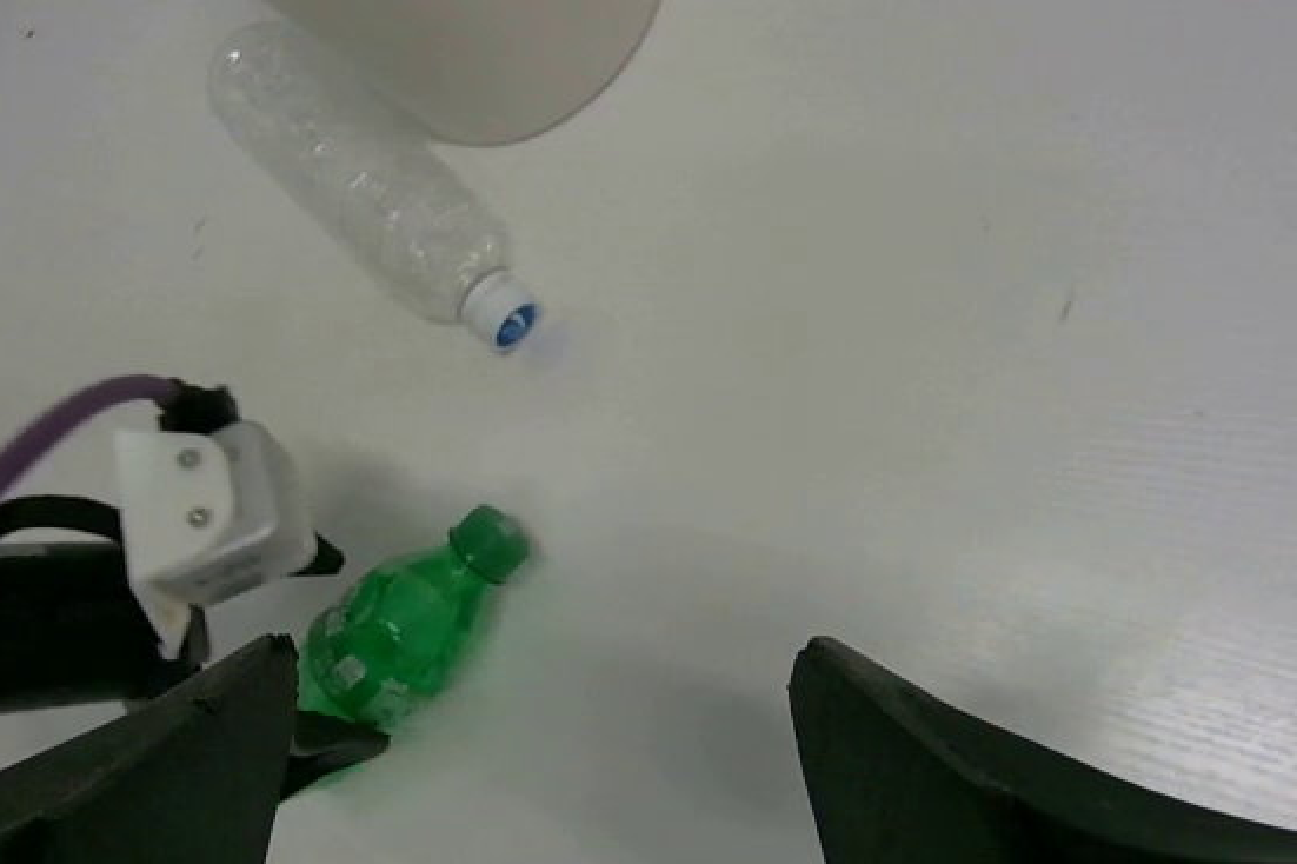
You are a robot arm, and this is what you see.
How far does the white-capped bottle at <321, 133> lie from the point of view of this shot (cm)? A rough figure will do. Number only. 46
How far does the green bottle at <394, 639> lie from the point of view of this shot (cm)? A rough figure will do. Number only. 39
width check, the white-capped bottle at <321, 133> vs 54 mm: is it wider Yes
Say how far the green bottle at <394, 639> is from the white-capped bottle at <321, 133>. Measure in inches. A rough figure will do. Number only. 10
